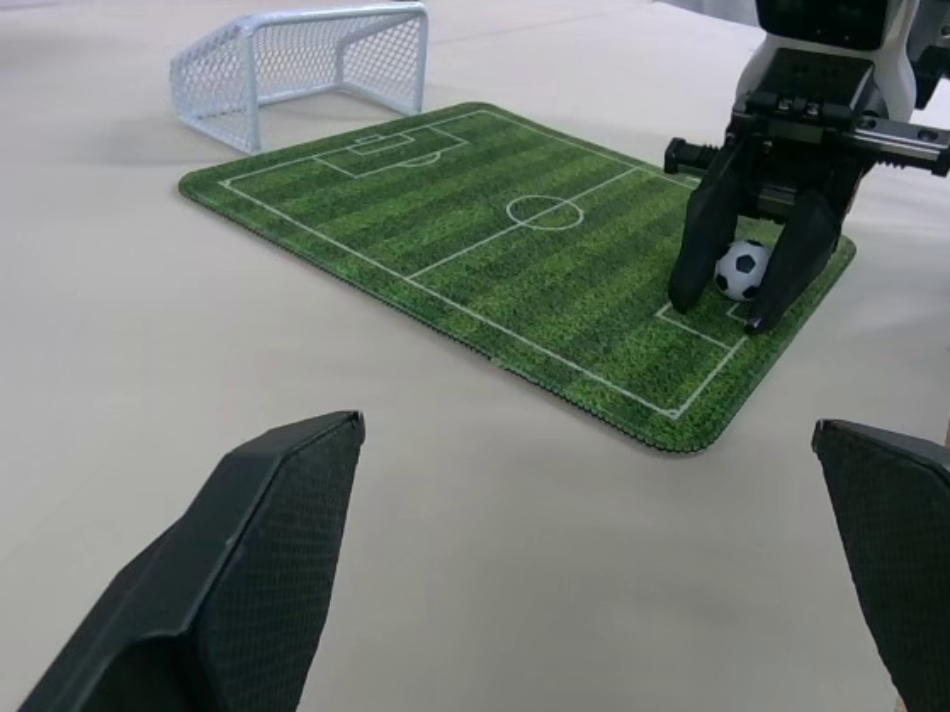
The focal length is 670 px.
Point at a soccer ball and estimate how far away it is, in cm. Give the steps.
Location: (738, 277)
Opposite edges: (730, 298), (751, 239)
Apparent size = sqrt((751 - 730)^2 + (298 - 239)^2) = 63 px
Physical size ≈ 2.2 cm
Depth = focal length * physical size / apparent size = 670 * 2.2 / 63 = 23.4 cm
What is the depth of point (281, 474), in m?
0.07
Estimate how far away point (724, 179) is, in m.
0.24
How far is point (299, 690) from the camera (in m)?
0.08
